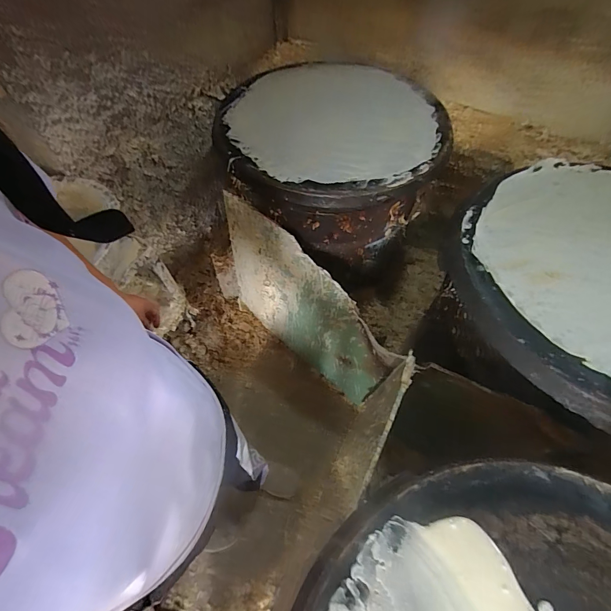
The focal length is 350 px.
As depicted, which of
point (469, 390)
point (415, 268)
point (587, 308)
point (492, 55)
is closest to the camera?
point (587, 308)

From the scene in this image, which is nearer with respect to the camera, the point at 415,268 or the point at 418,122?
the point at 418,122

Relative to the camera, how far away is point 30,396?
0.193 meters

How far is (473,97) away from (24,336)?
4.338ft

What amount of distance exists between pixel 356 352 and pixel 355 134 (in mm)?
647

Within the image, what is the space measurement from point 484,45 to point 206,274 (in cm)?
120.2

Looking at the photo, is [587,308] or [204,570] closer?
[587,308]

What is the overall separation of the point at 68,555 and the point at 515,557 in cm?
49.0

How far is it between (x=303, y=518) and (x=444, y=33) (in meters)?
1.564

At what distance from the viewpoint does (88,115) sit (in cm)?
87.2

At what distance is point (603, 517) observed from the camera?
0.463m

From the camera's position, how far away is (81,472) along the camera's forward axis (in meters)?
0.212

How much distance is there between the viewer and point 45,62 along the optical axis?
76.1 centimetres

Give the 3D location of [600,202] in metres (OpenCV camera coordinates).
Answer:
(0.612, -0.214, 0.732)

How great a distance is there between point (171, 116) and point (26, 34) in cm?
38.5

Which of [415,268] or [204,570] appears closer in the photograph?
[204,570]

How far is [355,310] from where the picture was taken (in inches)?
35.70

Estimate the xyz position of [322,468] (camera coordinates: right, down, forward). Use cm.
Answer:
(5.6, 52.8, 114.3)

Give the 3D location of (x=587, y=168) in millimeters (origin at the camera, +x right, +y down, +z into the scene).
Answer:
(656, -318, 822)

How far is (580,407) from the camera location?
0.557 m

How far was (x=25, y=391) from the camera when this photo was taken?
0.190 meters

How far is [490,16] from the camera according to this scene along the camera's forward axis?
99.7 centimetres

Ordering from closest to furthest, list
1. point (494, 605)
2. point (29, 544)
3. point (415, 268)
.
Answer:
point (29, 544), point (494, 605), point (415, 268)
